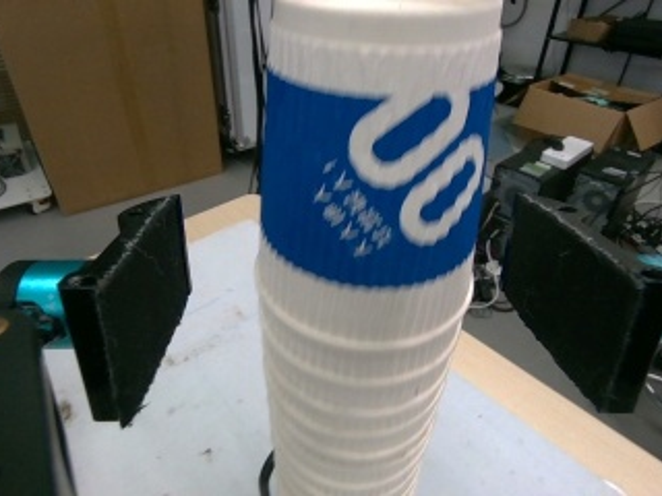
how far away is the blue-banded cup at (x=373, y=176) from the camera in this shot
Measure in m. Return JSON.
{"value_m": 0.108}
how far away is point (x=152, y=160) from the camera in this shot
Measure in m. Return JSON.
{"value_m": 1.943}
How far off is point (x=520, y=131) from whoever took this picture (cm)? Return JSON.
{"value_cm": 249.3}
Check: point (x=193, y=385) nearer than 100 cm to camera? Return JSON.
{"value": true}
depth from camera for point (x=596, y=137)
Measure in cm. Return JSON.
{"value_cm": 214.8}
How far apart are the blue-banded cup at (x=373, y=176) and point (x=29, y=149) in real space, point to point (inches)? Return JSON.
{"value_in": 95.3}
